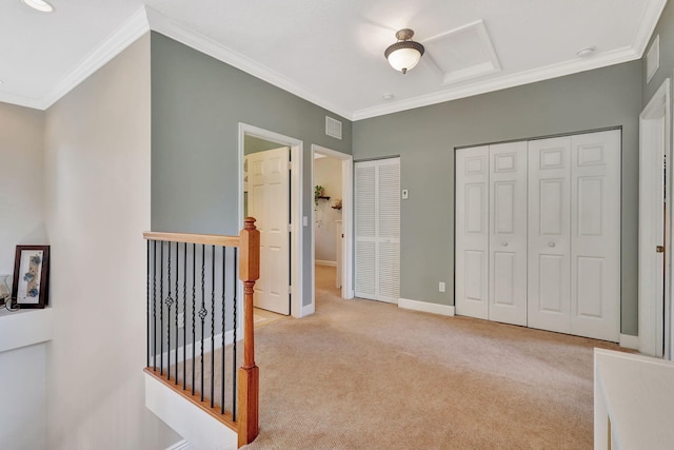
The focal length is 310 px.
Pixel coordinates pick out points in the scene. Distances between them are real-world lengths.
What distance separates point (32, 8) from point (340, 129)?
2.97 metres

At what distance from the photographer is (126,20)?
231 cm

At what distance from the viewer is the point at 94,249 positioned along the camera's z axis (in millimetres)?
2869

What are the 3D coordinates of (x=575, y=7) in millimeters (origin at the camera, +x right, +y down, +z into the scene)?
(1677, -1525, 2189)

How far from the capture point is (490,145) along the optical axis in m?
3.45

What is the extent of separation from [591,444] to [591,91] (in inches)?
114

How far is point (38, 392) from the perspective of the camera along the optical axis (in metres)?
3.85

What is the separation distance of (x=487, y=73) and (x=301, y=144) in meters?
2.05

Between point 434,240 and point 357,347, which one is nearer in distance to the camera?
point 357,347

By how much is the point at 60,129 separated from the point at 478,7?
4427 mm

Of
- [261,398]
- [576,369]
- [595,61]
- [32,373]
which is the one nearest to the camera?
[261,398]

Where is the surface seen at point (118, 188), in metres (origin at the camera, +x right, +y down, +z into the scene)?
(-1.80, -0.30, 2.56)

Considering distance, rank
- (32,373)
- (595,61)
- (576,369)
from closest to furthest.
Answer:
(576,369) → (595,61) → (32,373)

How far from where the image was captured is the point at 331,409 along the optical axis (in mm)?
1838

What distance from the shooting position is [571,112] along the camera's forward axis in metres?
2.99

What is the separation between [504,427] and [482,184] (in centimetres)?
249

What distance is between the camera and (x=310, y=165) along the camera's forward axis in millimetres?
3689

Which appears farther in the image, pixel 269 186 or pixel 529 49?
pixel 269 186

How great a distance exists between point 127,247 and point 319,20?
7.46 ft

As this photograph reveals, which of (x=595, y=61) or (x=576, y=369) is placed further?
(x=595, y=61)

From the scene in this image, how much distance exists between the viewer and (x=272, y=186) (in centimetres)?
378

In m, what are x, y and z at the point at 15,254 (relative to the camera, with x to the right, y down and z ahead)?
(-3.91, 0.36, 3.79)

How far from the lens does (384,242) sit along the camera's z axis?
13.8 ft
